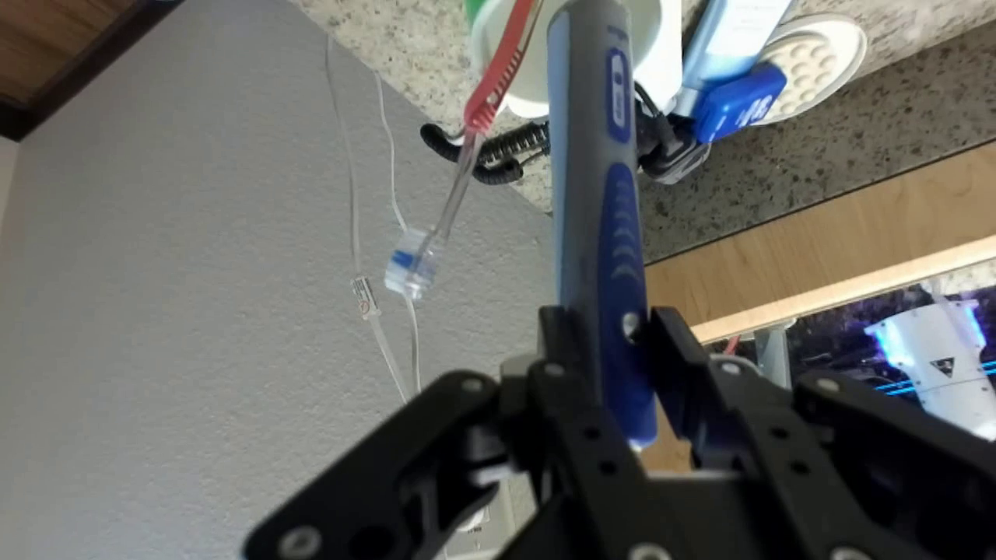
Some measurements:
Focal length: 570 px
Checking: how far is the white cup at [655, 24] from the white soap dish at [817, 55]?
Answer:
19.7 cm
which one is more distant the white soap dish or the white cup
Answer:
the white soap dish
